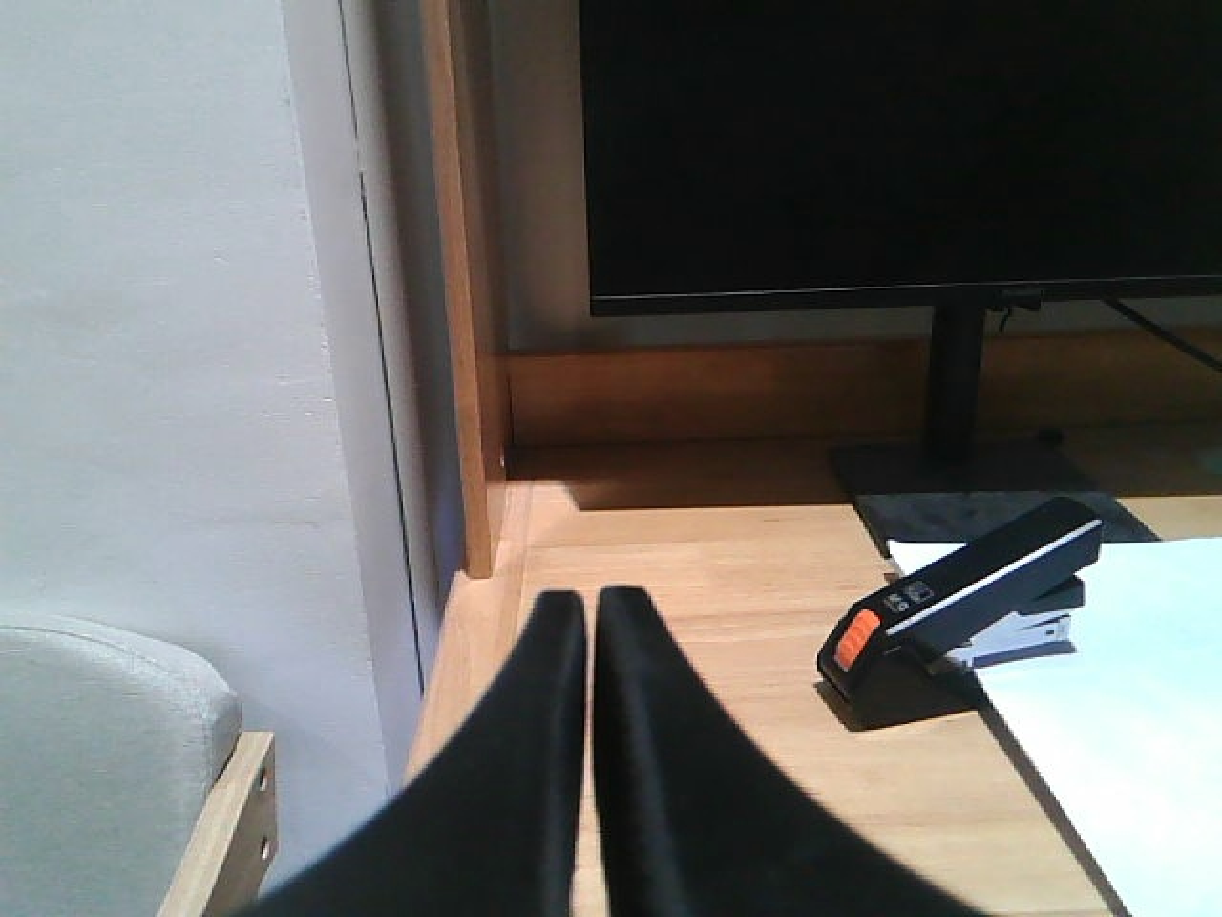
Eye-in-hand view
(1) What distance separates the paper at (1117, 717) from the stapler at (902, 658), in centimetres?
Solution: 9.8 cm
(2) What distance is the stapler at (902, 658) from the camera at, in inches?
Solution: 17.6 in
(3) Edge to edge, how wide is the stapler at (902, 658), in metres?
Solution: 0.058 m
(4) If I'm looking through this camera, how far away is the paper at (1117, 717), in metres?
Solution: 0.435 m
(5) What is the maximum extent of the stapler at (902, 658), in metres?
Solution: 0.141 m
